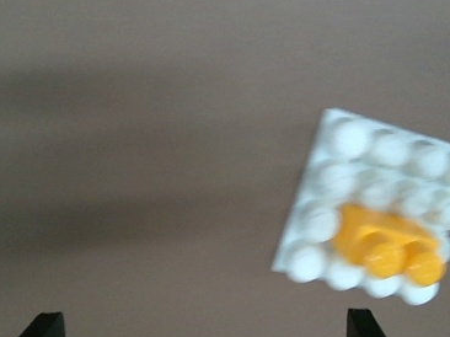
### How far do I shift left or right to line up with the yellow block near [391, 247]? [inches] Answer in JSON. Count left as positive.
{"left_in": -4.5}

